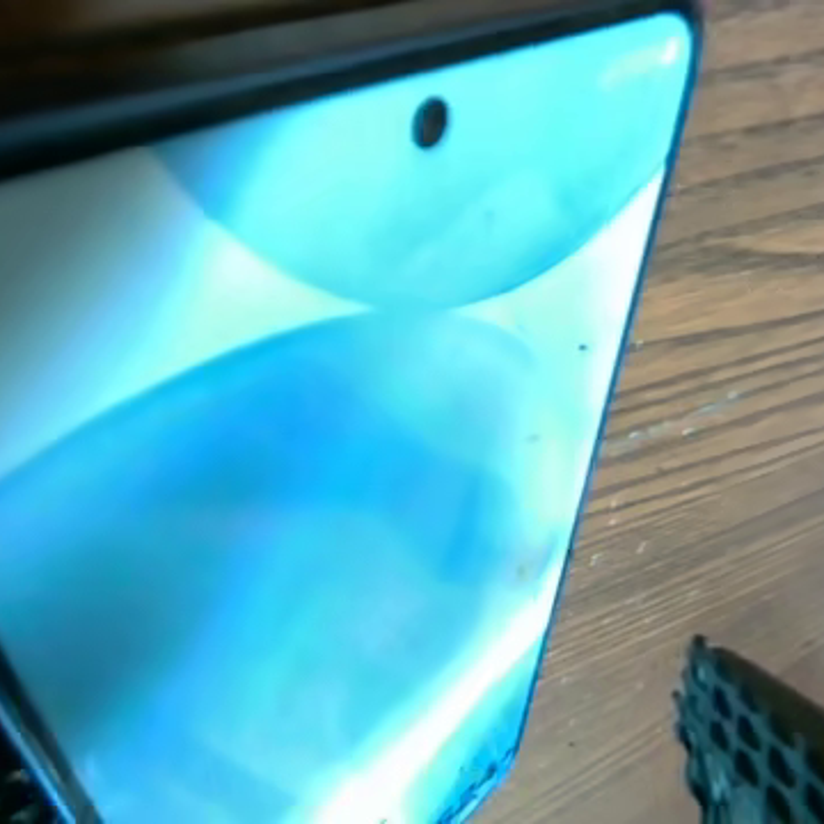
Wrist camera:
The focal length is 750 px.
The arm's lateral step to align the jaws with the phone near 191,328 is 1.6 centimetres to the left.
